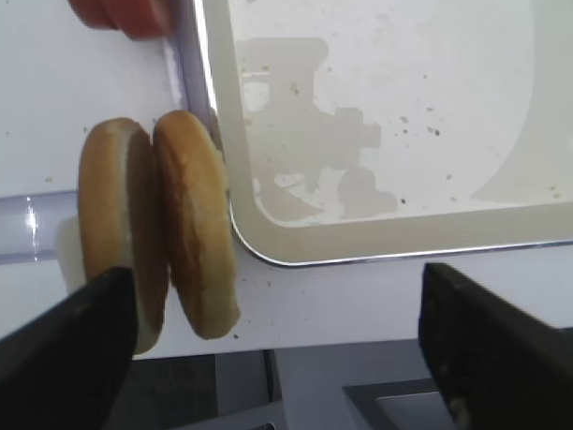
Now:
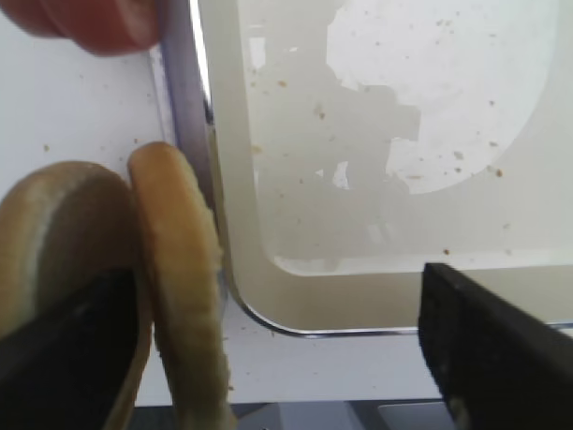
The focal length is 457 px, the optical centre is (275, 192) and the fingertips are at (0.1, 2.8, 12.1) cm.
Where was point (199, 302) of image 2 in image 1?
[217, 207]
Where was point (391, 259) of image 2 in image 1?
[359, 209]
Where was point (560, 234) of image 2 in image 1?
[492, 182]
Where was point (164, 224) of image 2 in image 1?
[188, 157]
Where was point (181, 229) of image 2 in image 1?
[201, 161]
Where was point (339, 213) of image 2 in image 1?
[315, 171]
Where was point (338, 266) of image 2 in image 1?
[315, 218]
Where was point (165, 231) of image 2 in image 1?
[189, 162]
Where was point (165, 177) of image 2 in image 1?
[187, 129]
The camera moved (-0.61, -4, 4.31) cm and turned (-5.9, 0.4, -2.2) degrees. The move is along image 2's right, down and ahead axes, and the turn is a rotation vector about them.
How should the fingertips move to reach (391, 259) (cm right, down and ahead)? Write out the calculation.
Same point in image 1: (359, 209)
Lens distortion: small
With the camera's turn undone = (359, 209) rotated by (5.9, -0.4, 2.2) degrees = (356, 165)
Shift in y = 165 - 259 = -94 px
Pixels from centre = 165 - 192 = -27 px
Depth = (focal length * move down - pixels from centre * move ahead) / shift = (457 * (-4) - (-27) * 4.31) / (-94) = (-1828 - (-116.37)) / (-94) = -1711.63 / (-94) = 18.2 cm
Right of the camera = (x - centre x) * depth / focal length = (391 - 275) * 18.2 / 457 = 4.6 cm
Down from the camera = (y - centre y) * depth / focal length = (259 - 192) * 18.2 / 457 = 2.7 cm
From the fingertips = (right, down, depth) - fingertips = (4.6, 2.7, 18.2) - (0.1, 2.8, 12.1) = (4.5, -0.1, 6.1) cm
Would closing now pinch that exact spot? no
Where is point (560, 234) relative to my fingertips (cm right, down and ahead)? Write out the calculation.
Same point in image 1: (492, 182)
Lens distortion: small
With the camera's turn undone = (492, 182) rotated by (5.9, -0.4, 2.2) degrees = (491, 143)
Shift in y = 143 - 234 = -91 px
Pixels from centre = 143 - 192 = -49 px
Depth = (focal length * move down - pixels from centre * move ahead) / shift = (457 * (-4) - (-49) * 4.31) / (-91) = (-1828 - (-211.19)) / (-91) = -1616.81 / (-91) = 17.8 cm
Right of the camera = (x - centre x) * depth / focal length = (560 - 275) * 17.8 / 457 = 11.1 cm
Down from the camera = (y - centre y) * depth / focal length = (234 - 192) * 17.8 / 457 = 1.6 cm
From the fingertips = (right, down, depth) - fingertips = (11.1, 1.6, 17.8) - (0.1, 2.8, 12.1) = (11.0, -1.2, 5.7) cm
Would closing now pinch that exact spot? no
